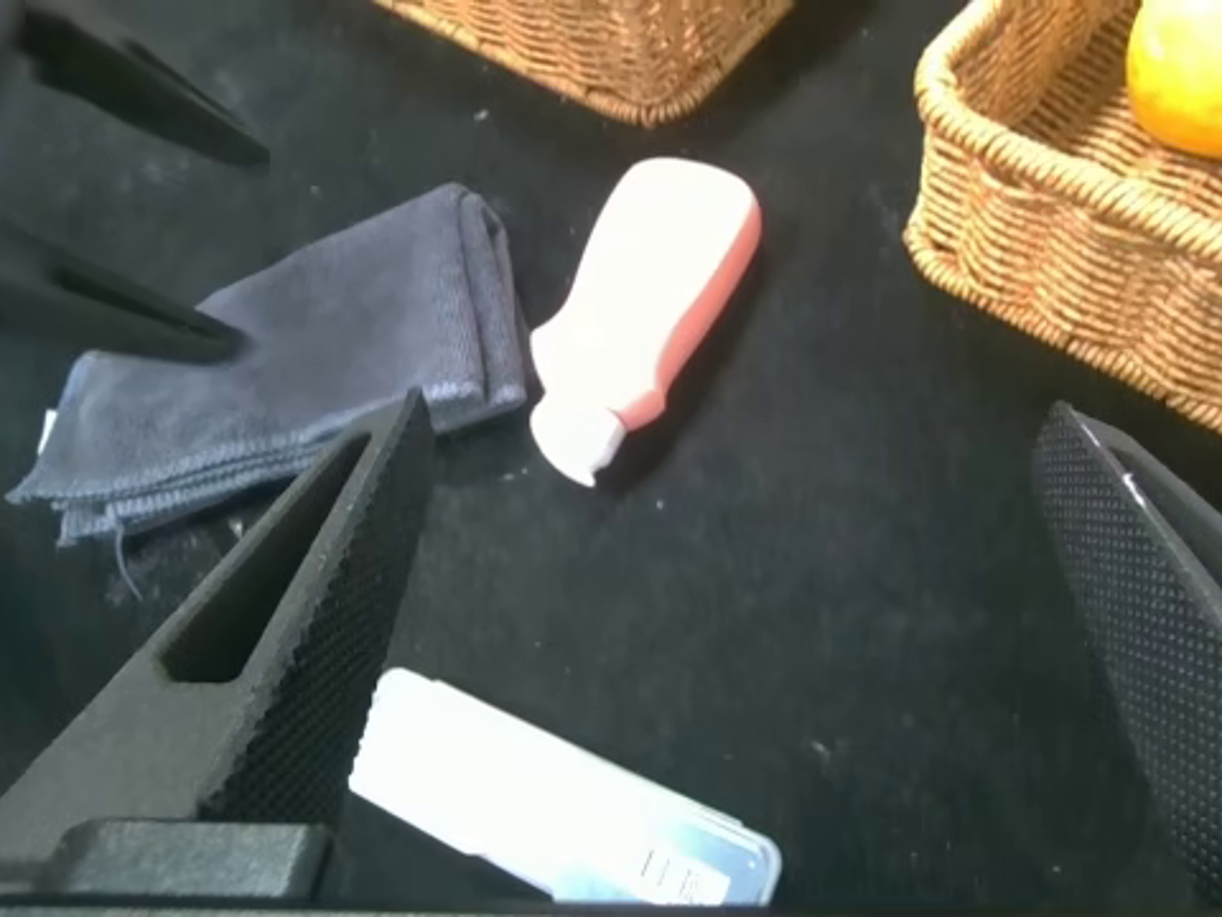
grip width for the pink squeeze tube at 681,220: 47 millimetres.
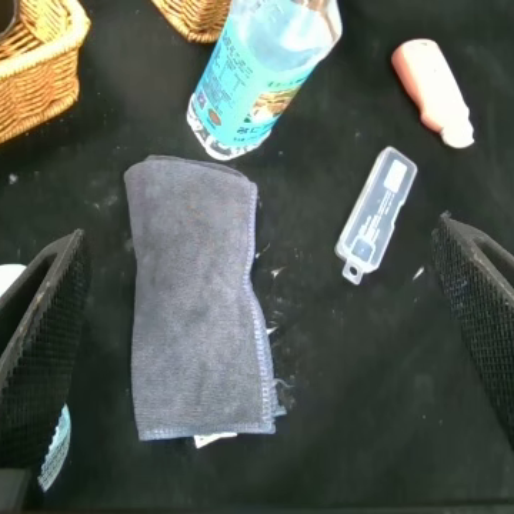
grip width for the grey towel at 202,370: 77 millimetres.
